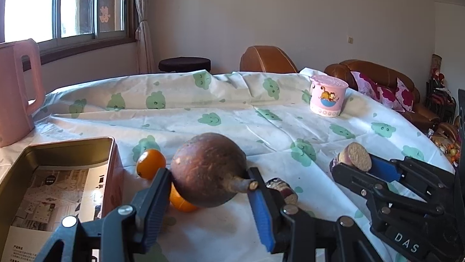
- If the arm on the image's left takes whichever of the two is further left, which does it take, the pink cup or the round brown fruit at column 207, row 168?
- The round brown fruit
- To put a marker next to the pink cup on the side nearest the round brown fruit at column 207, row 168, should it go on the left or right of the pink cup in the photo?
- Left
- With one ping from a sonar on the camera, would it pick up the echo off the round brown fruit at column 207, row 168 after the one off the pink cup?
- No
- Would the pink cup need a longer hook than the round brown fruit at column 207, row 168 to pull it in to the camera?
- Yes
